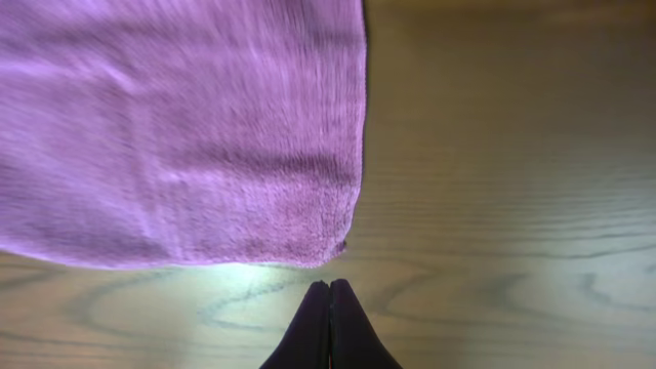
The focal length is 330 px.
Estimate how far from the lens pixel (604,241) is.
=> Roughly 25.5 cm
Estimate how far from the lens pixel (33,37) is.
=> Roughly 17.6 cm
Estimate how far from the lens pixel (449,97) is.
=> Roughly 20.3 cm
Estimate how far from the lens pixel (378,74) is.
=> Roughly 19.5 cm
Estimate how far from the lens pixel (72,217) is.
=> Roughly 21.9 cm
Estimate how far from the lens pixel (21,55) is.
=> Roughly 18.0 cm
